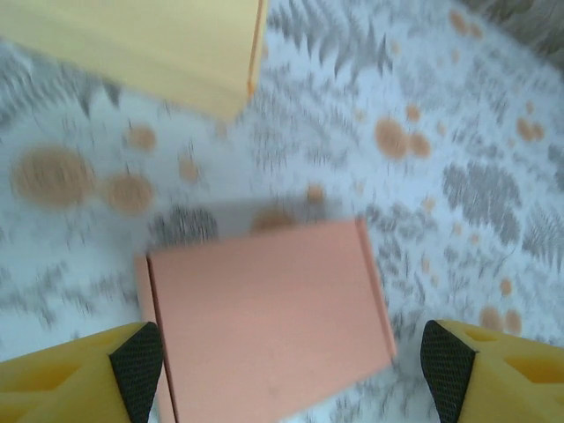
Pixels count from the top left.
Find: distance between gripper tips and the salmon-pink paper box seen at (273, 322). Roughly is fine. 4 inches.
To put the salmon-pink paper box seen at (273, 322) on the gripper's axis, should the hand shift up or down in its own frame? Down.
